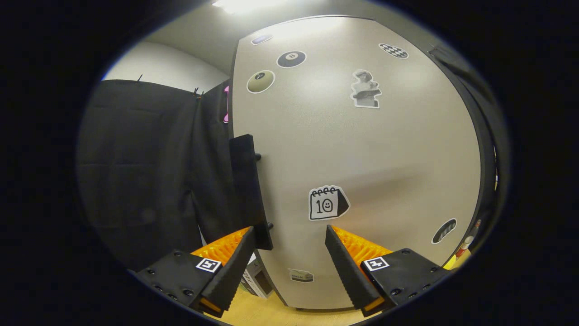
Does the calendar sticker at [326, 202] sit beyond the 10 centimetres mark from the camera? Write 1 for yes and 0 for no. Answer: 1
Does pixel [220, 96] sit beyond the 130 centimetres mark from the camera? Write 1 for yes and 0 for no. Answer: 0
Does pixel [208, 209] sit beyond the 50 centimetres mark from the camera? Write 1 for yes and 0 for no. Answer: 1
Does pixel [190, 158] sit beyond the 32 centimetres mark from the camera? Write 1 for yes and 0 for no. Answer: 1
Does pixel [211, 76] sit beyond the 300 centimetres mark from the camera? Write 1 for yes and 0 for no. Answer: 0
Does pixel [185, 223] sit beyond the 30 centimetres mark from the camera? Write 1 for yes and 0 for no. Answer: 1
